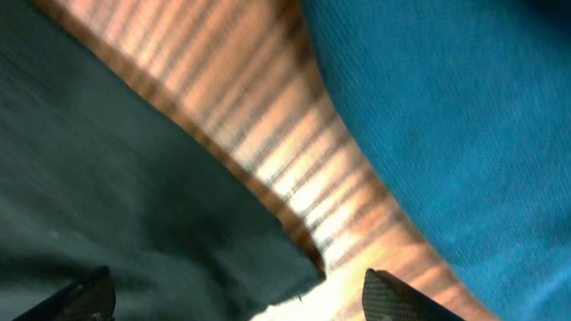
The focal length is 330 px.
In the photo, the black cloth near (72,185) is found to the left of the gripper.
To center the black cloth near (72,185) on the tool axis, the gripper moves 0.052 metres left and 0.024 metres up.
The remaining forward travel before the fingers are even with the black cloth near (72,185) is 0.015 metres.
